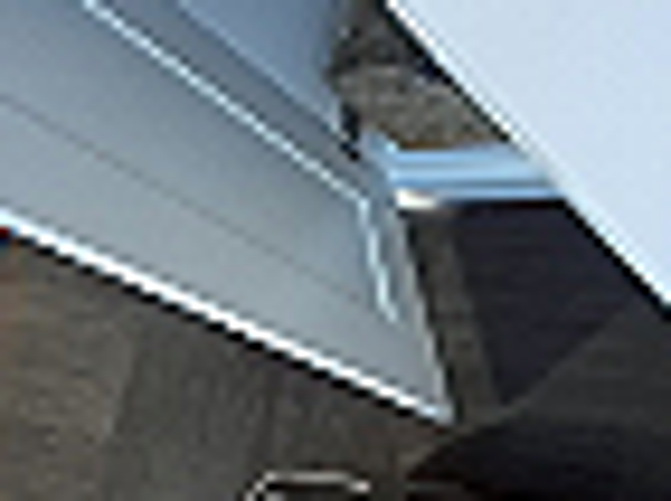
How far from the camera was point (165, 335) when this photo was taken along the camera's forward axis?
59.60 inches

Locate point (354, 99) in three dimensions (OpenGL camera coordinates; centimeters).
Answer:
(2.6, 20.5, -114.5)

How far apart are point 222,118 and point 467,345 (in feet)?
1.570

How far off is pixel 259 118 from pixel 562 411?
53.1cm

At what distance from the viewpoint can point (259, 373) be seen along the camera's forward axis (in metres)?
1.348

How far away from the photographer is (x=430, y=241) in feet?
4.176

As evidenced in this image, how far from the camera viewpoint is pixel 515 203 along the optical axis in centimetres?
121.0

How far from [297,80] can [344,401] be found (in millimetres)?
474

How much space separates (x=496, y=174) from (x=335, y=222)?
0.851 ft

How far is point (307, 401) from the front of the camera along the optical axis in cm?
127.5

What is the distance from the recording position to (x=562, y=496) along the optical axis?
3.307 ft

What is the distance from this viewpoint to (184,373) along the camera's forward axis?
1450 millimetres

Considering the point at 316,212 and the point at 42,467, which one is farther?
the point at 42,467

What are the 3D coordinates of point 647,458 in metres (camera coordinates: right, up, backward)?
(0.374, -0.249, -0.969)

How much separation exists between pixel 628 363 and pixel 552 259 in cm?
18.6

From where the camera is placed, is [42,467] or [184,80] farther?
[42,467]

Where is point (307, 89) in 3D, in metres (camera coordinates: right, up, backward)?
(-0.037, 0.215, -1.131)

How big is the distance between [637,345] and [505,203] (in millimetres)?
298

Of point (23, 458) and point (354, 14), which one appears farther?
point (23, 458)

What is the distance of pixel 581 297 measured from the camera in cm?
109.4

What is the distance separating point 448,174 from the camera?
3.934 feet
